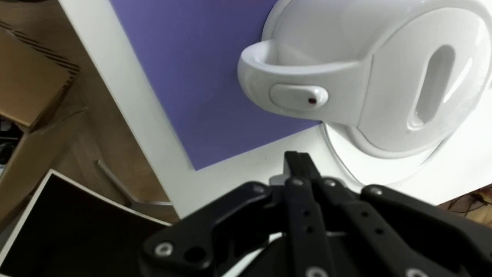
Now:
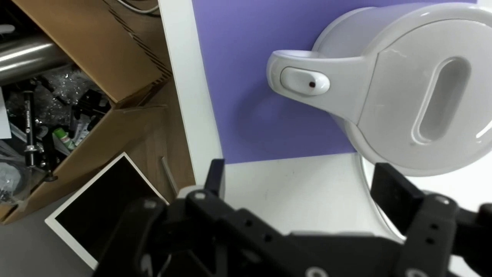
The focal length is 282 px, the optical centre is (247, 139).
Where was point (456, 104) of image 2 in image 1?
[442, 88]
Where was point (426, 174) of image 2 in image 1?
[418, 152]
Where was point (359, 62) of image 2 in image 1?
[356, 67]
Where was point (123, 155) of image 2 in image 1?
[52, 173]
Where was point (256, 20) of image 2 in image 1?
[195, 11]
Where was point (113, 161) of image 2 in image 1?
[42, 182]
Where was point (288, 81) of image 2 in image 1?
[281, 100]
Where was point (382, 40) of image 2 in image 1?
[374, 40]
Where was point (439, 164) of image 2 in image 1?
[429, 141]
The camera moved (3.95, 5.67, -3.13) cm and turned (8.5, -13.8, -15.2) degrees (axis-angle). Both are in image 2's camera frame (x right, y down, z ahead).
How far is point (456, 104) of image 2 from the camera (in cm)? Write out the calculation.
Same point in image 1: (442, 88)
Lens distortion: small
Without the rotation = (442, 88) rotated by (-8.5, 13.8, 15.2) degrees = (567, 199)
Parallax in x = 567 - 456 = 111 px
Pixels from centre = 567 - 247 = 320 px
Depth = (focal length · move right - pixels from centre · move ahead) / parallax = (282 · 3.95 - 320 · (-3.13)) / 111 = (1113.9 - (-1001.6)) / 111 = 2115.5 / 111 = 19.1 cm
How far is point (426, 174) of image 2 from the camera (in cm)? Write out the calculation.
Same point in image 1: (418, 152)
Lens distortion: small
Without the rotation = (418, 152) rotated by (-8.5, 13.8, 15.2) degrees = (518, 268)
Parallax in y = 268 - 174 = 94 px
Pixels from centre = 268 - 139 = 129 px
Depth = (focal length · move down - pixels from centre · move ahead) / parallax = (282 · 5.67 - 129 · (-3.13)) / 94 = (1598.94 - (-403.77)) / 94 = 2002.71 / 94 = 21.3 cm
